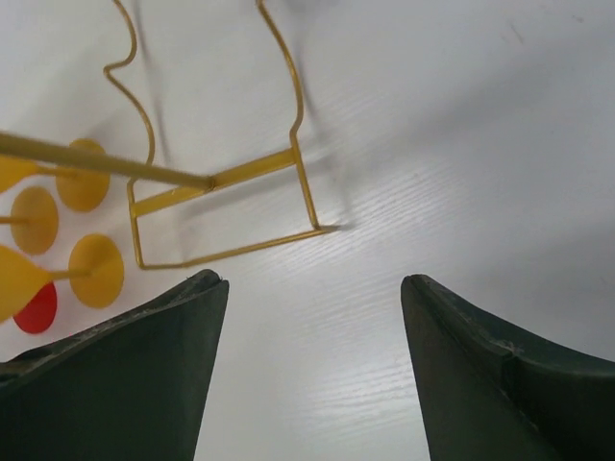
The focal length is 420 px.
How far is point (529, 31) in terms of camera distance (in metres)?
0.265

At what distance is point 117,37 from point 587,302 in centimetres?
45.9

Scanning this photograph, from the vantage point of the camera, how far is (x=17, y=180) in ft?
1.150

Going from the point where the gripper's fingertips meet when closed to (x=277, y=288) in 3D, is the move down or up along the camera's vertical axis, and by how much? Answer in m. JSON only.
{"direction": "down", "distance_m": 0.030}

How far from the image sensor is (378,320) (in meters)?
0.308

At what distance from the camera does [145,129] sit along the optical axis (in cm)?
39.6

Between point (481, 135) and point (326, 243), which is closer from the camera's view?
point (481, 135)

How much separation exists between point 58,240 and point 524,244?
44.3 cm

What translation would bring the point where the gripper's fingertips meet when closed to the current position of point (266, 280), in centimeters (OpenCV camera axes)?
(-3.5, 2.4, 19.5)

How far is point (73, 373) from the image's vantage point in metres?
0.063

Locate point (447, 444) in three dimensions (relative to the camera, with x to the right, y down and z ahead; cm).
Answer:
(3.5, 5.3, 10.1)

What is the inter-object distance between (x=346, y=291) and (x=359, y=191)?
0.077m

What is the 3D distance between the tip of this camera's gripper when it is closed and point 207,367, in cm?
4.6

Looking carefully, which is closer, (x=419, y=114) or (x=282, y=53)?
(x=419, y=114)

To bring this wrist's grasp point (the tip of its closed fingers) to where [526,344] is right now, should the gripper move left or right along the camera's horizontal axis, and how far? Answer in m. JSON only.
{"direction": "right", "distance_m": 0.041}

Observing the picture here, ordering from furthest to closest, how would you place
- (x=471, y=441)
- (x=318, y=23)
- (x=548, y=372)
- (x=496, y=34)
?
(x=318, y=23)
(x=496, y=34)
(x=471, y=441)
(x=548, y=372)

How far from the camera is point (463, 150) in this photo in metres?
0.283

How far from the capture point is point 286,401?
0.339 metres

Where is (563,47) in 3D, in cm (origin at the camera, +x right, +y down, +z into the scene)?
(16.5, -11.7, 25.8)

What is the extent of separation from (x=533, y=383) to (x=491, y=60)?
0.892 feet

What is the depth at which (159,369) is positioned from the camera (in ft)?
0.301

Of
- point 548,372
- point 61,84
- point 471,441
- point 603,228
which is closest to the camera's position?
point 548,372

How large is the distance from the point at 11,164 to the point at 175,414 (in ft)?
1.089

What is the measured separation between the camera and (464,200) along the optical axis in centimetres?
28.3

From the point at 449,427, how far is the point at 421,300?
0.120 feet

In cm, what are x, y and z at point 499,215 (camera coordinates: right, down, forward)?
(12.9, -1.0, 27.4)
